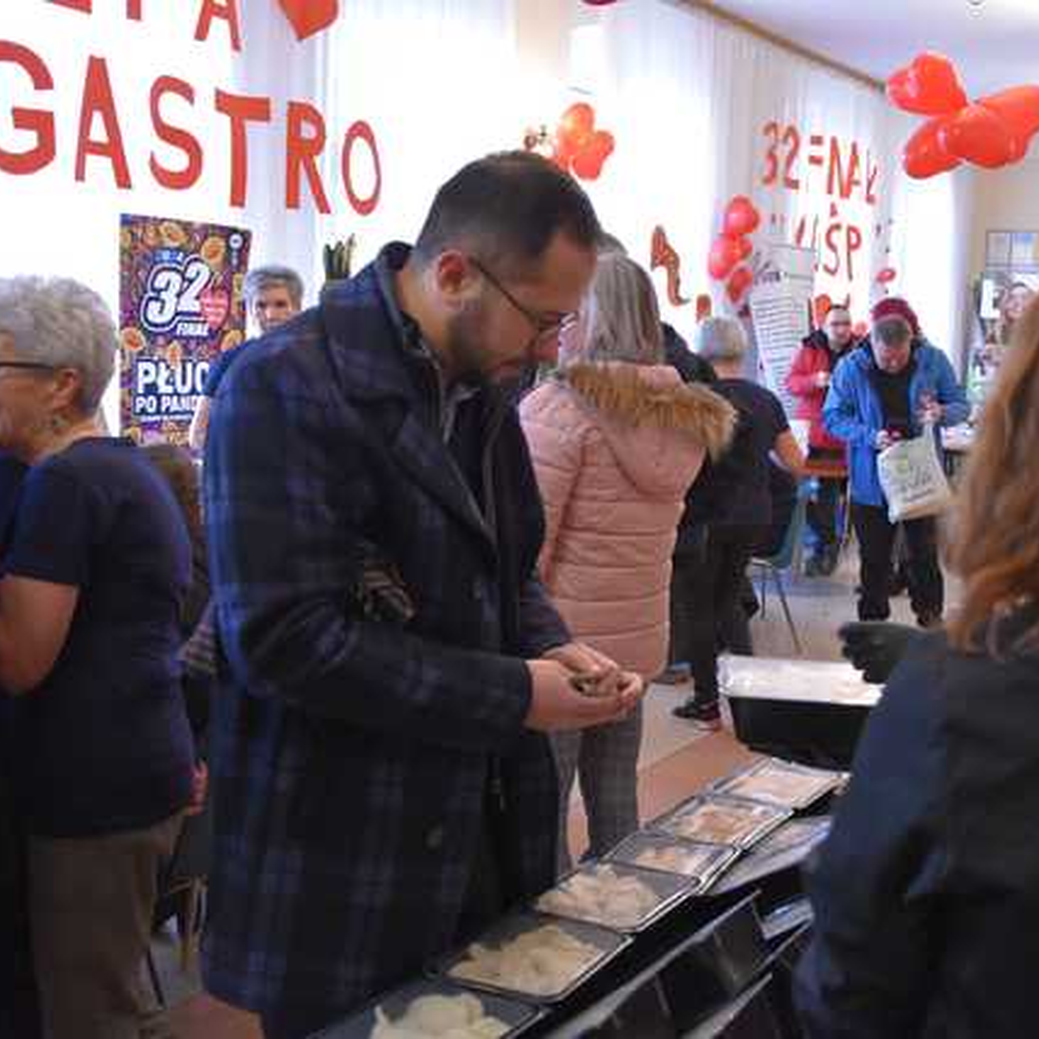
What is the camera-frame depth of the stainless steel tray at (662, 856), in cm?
182.7
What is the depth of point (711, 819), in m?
1.952
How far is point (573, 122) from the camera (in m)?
6.473
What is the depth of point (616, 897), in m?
1.688
